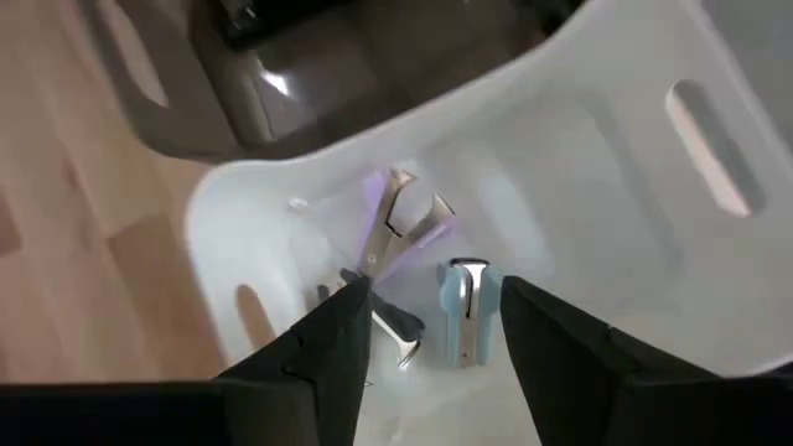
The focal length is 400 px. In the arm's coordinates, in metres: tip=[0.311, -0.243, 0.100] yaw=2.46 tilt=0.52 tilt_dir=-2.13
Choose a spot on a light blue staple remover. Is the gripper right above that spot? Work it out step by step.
Light blue staple remover: at (468, 278)
Spot straight below the gripper: (438, 290)
Gap right in the image ≈ 0.013 m
Gap up in the image ≈ 0.006 m
Image right, in the arm's axes = (cos(yaw), sin(yaw)) = (cos(2.46), sin(2.46)) = (-0.777, 0.630)
Image up, in the arm's axes = (-sin(yaw), cos(yaw)) = (-0.630, -0.777)
Move = gap right × image right + gap up × image up = 0.013 × (-0.777, 0.630) + 0.006 × (-0.630, -0.777) = (-0.014, 0.004) m
New position = tip + move = (0.311, -0.243) + (-0.014, 0.004) = (0.297, -0.239) m
Distance to move = √((-0.014)² + 0.004²) = 0.015 m
Lined up (within 0.02 m)? 0.015 < 0.02, so yes
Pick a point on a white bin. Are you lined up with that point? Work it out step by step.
White bin: at (612, 183)
Spot straight below the gripper: (438, 290)
Gap right in the image ≈ 0.091 m
Gap up in the image ≈ 0.055 m
Image right, in the arm's axes = (cos(yaw), sin(yaw)) = (cos(2.46), sin(2.46)) = (-0.777, 0.630)
Image up, in the arm's axes = (-sin(yaw), cos(yaw)) = (-0.630, -0.777)
Move = gap right × image right + gap up × image up = 0.091 × (-0.777, 0.630) + 0.055 × (-0.630, -0.777) = (-0.105, 0.015) m
New position = tip + move = (0.311, -0.243) + (-0.105, 0.015) = (0.206, -0.228) m
Distance to move = √((-0.105)² + 0.015²) = 0.106 m
Lined up (within 0.02 m)? 0.106 ≥ 0.02, so no
